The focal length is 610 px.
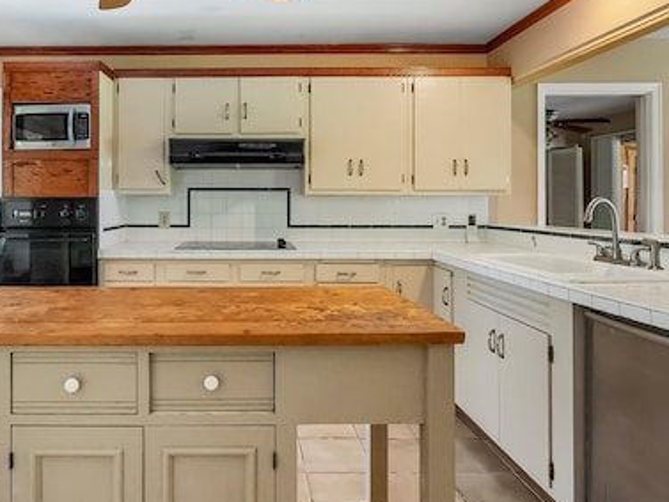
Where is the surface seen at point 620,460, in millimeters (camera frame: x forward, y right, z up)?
(2002, 868, -650)

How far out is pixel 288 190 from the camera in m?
4.31

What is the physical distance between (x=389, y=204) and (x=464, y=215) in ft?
1.74

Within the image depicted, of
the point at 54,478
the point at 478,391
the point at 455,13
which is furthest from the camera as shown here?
the point at 455,13

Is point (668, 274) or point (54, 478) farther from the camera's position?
point (668, 274)

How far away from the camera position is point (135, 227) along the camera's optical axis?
13.7 ft

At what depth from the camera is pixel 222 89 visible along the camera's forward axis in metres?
3.95

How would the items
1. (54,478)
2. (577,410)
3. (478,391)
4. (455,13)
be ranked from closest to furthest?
(54,478) → (577,410) → (478,391) → (455,13)

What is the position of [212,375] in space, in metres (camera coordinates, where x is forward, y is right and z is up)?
(1.32, -0.27, -0.28)

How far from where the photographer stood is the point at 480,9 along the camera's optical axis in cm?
377

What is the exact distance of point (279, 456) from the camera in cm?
135

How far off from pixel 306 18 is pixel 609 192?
2169 mm

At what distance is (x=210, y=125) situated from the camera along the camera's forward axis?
155 inches

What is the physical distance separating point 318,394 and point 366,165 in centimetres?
289

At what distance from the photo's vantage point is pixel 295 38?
13.6 ft

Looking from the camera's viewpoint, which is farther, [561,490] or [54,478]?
[561,490]

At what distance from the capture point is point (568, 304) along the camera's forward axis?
223cm

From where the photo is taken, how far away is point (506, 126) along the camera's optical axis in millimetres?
4201

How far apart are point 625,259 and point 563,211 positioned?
168cm

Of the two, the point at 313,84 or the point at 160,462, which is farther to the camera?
the point at 313,84

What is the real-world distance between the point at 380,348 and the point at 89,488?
73 centimetres

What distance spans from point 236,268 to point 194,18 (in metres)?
1.55

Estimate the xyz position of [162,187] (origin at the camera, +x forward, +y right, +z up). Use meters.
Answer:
(3.93, -1.14, 0.43)
